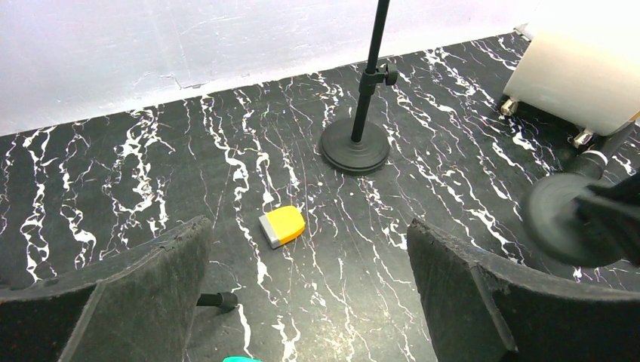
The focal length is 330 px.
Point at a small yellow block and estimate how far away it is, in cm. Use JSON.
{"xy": [281, 222], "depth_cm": 42.4}
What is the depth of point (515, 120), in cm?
58.5
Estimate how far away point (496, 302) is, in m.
0.08
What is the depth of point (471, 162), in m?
0.52
